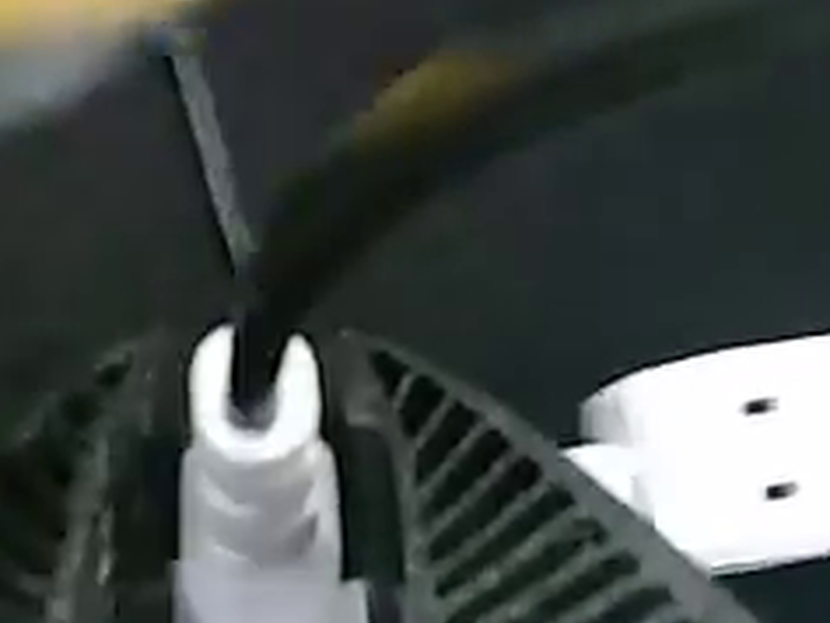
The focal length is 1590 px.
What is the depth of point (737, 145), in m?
0.259
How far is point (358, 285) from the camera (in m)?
0.233
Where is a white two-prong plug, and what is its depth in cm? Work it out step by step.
Position in the image: (271, 610)
Edges: (180, 547), (341, 547)
Size in pixels = 341 - 180 = 161 px
Real size: about 1.2 cm
Distance = focal length * real size / size in pixels = 1590 * 1.2 / 161 = 11.9 cm
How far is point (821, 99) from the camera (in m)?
0.266
